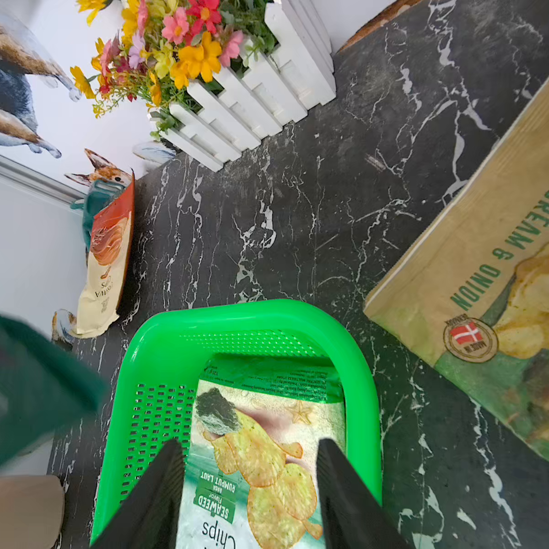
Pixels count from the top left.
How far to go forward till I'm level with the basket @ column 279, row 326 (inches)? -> 4.8 inches
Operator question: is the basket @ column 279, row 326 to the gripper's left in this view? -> nope
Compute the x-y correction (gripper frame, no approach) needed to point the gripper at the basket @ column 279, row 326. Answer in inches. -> right 0.8 inches, then down 1.6 inches
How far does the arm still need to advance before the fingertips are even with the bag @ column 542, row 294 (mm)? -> 98 millimeters
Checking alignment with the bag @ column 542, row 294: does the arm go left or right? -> right
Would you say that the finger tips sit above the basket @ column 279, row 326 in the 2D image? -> nope
